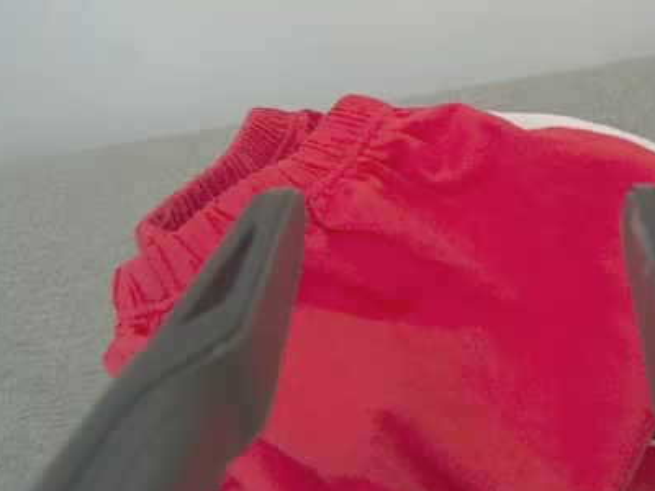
1. depth of the spot at (45, 133) relative to the spot at (249, 22), how much more
Answer in millimetres. Reply in plain English.
Estimated 82 mm.
2. i need the depth for the spot at (141, 69)
Answer in millimetres. Reply in plain English.
Approximately 569 mm.
3. Find the distance between the spot at (82, 208) and the camera. Answer in millimetres. Reply in plain English.
Somewhere near 402 mm.
4. what depth is the spot at (549, 17) at
Answer in millimetres. Reply in plain English.
Roughly 496 mm from the viewpoint.
5. How far does the spot at (354, 72) lie from the point of view of this shot? Answer in millimetres. Reply in plain English.
I'd estimate 541 mm.
6. Need depth of the spot at (71, 179) from the camera. Answer in millimetres. Reply in plain English.
The spot at (71, 179) sits about 428 mm away.
7. Say how far the spot at (354, 72) is from the spot at (549, 17). Answer in millimetres. Reply in plain English.
It's about 134 mm.
